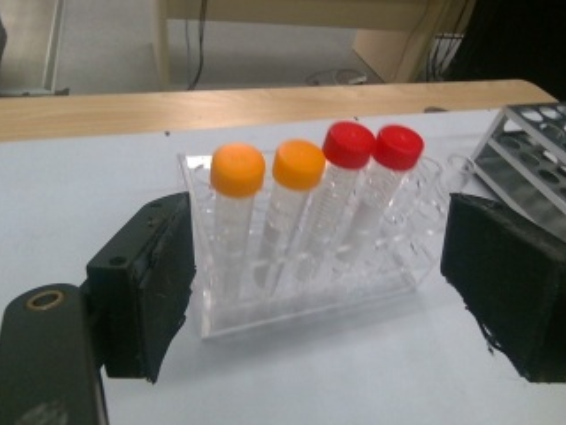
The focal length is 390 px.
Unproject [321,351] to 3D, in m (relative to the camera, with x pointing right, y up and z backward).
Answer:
(0.022, -0.083, -0.228)

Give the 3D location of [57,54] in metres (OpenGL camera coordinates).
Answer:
(-1.027, 0.721, -1.725)

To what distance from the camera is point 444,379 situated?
0.753ft

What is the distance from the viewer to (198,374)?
8.15 inches

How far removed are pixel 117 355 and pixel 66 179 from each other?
260 mm

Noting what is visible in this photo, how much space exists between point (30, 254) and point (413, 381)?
24.7cm

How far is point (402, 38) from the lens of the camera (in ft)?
5.873

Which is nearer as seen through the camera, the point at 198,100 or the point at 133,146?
the point at 133,146

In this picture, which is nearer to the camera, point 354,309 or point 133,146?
point 354,309

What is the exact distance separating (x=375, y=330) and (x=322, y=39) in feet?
7.804

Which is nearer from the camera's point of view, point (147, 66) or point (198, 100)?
point (198, 100)

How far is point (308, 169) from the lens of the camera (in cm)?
15.2

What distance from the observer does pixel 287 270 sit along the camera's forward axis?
0.680 feet

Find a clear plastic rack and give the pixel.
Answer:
(315, 307)

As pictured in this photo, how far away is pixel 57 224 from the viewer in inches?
10.18

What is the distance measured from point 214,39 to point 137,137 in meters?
1.974

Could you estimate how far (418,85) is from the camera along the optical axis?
0.550 meters

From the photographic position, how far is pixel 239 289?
208 millimetres
